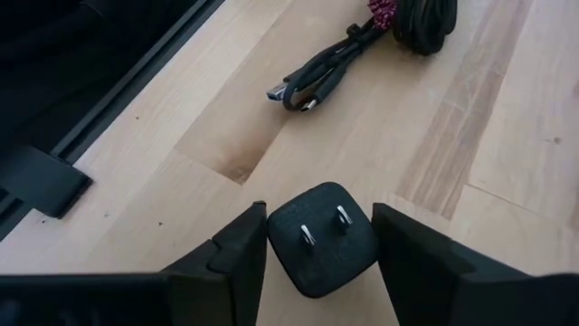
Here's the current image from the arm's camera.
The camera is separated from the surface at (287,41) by 0.184 meters.
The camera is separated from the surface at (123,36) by 0.410 meters.
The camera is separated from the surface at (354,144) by 0.153 meters.
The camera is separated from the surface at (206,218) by 0.144 meters.
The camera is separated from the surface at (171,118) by 0.169 meters.
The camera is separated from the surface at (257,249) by 0.084 meters.
